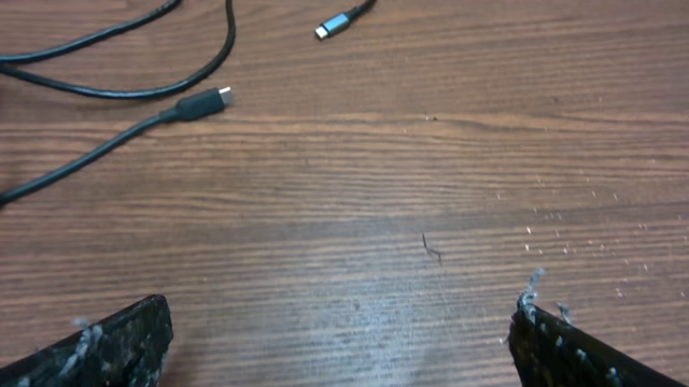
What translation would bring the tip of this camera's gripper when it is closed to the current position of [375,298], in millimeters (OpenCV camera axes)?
(14, 11, 57)

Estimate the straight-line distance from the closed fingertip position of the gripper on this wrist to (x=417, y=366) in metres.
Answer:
0.063

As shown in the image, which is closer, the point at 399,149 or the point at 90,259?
the point at 90,259

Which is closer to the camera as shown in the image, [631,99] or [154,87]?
[154,87]

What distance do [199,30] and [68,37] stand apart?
0.082 metres

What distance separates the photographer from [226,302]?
14.5 centimetres

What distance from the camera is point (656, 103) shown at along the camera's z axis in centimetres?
24.8

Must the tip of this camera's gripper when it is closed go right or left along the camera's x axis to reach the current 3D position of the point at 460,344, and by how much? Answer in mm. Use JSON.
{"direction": "right", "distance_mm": 49}

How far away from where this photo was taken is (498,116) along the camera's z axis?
0.224m

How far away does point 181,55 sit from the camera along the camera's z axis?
0.746ft

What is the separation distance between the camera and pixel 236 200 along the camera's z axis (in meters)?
0.172

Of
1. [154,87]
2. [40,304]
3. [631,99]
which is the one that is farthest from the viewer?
[631,99]

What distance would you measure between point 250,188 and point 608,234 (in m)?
0.188

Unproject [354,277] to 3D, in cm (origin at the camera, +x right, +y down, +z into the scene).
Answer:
(0.4, 3.7, 15.6)

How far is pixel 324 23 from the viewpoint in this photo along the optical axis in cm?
25.1

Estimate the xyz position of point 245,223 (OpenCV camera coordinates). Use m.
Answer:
(-0.047, 0.013, 0.166)

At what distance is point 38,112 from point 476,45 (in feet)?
0.946

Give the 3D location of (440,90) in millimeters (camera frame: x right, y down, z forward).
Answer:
(63, -69, 232)

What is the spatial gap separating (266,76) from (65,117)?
11.4 cm

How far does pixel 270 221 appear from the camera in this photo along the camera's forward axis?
16.7 centimetres

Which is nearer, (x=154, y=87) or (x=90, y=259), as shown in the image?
(x=90, y=259)

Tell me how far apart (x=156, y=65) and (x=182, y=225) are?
0.397 feet

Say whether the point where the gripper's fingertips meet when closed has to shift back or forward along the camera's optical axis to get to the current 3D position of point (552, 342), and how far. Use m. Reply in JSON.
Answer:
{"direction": "back", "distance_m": 0.018}

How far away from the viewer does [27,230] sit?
0.153 metres

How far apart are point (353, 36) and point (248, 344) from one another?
218 millimetres

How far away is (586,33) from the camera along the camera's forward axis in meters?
0.293

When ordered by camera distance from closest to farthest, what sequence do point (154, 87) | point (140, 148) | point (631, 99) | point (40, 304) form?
point (40, 304)
point (140, 148)
point (154, 87)
point (631, 99)
